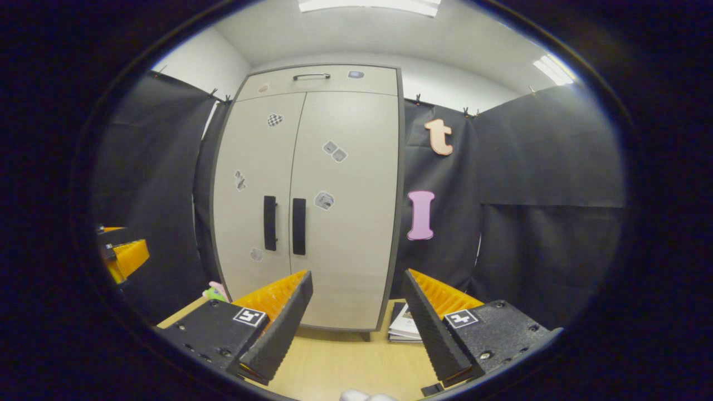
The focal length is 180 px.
Measured from the camera, the surface at (326, 153) is 407mm away.
The surface at (340, 279) and the surface at (335, 202) sit about 226mm from each other.
Measured from the camera, the closer of the surface at (335, 202) and the surface at (506, 223) is the surface at (335, 202).
Going straight from the surface at (343, 322) to the surface at (331, 152) covers 556mm.
The surface at (340, 279) has a depth from the camera of 425mm.
The distance from the camera to the surface at (343, 322) comes out to 438mm.
The distance from the camera to the surface at (331, 152) is 407mm.
